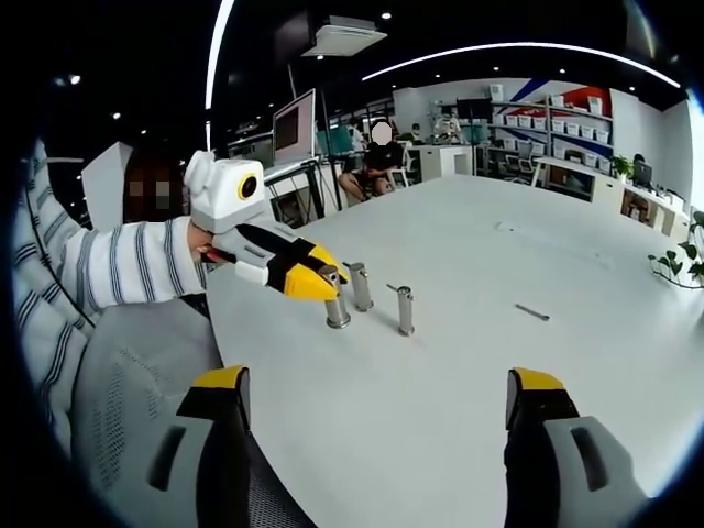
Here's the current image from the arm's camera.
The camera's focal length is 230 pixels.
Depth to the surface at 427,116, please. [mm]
5008 millimetres
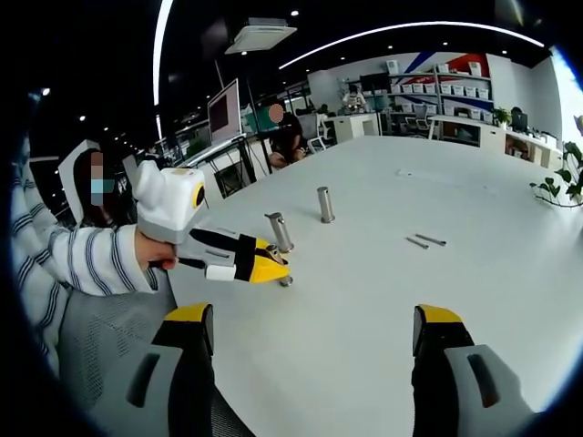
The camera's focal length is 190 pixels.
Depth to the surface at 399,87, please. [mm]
3869 millimetres
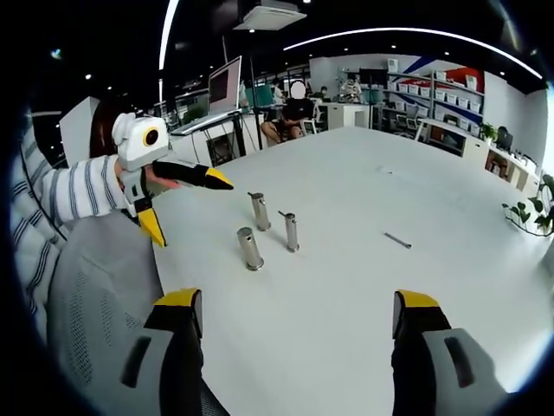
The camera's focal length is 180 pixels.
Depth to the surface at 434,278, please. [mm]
191 millimetres
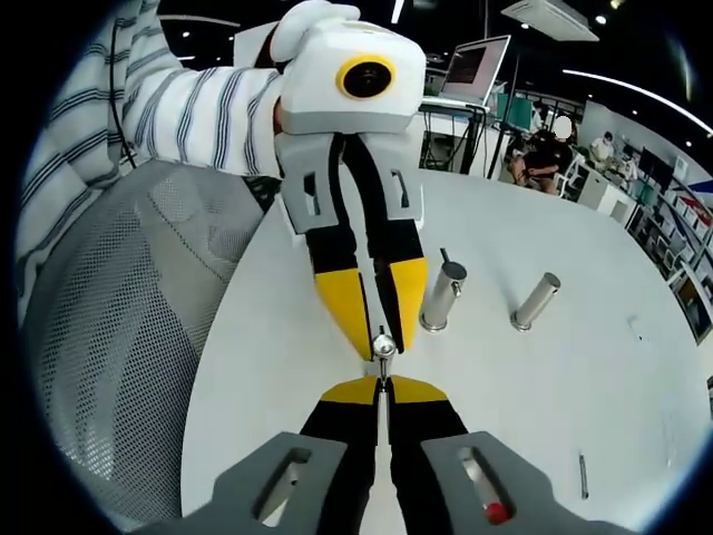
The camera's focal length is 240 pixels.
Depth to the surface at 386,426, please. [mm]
138 millimetres
